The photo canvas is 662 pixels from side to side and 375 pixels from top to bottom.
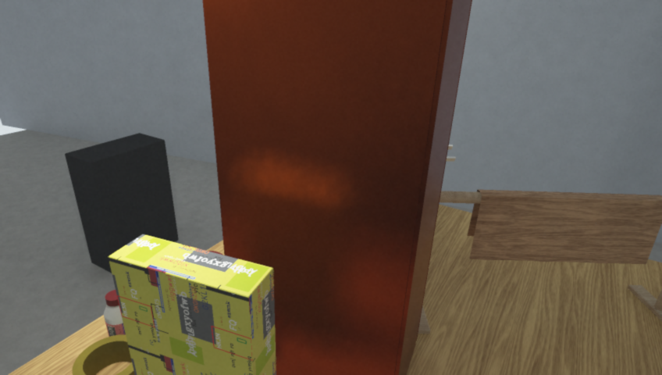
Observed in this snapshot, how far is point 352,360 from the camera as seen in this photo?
611mm

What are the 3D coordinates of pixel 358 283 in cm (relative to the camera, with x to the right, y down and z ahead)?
(3.7, 12.8, 55.2)

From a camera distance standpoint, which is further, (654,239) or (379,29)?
(654,239)

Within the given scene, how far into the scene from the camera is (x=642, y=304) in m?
0.91

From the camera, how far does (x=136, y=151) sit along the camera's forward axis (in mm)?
2158

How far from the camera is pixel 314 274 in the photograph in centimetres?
57.7

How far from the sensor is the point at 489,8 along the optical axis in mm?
2572

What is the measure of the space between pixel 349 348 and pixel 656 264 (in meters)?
0.92

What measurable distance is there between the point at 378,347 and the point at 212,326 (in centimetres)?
24.3

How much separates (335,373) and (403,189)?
33.5 centimetres

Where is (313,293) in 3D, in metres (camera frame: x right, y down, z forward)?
(-0.025, 0.152, 0.591)

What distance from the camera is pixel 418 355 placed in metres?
0.75

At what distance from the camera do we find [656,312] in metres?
0.87

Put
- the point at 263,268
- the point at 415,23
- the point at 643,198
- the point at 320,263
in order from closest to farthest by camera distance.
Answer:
the point at 415,23, the point at 263,268, the point at 320,263, the point at 643,198

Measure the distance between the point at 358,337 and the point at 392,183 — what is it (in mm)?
247

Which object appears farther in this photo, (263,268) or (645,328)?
(645,328)

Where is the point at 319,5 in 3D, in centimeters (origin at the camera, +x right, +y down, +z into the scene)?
(-1.2, -19.2, 43.4)

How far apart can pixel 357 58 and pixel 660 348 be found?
0.83 meters

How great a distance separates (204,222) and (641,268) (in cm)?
239.8

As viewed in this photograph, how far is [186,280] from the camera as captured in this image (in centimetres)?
44.7

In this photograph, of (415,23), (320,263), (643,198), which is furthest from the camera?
(643,198)

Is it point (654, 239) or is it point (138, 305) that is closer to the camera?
point (138, 305)

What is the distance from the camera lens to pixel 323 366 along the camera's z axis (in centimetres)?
64.1
